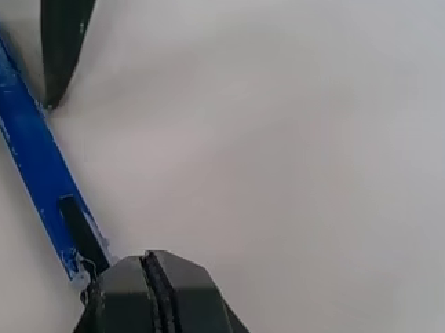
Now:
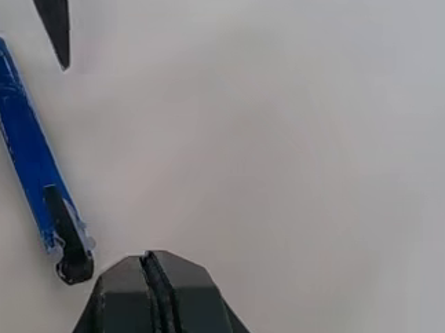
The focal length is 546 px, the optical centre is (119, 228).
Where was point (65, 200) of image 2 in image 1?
moved
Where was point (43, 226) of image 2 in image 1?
moved
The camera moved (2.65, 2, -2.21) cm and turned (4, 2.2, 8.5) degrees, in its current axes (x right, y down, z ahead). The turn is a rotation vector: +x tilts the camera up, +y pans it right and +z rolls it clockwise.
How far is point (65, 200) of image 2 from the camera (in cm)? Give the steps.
Match in image 1: it moved, so can't triangulate
Estimated depth: about 18.3 cm
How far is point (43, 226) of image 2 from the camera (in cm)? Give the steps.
Match in image 1: it moved, so can't triangulate
Estimated depth: about 17.6 cm
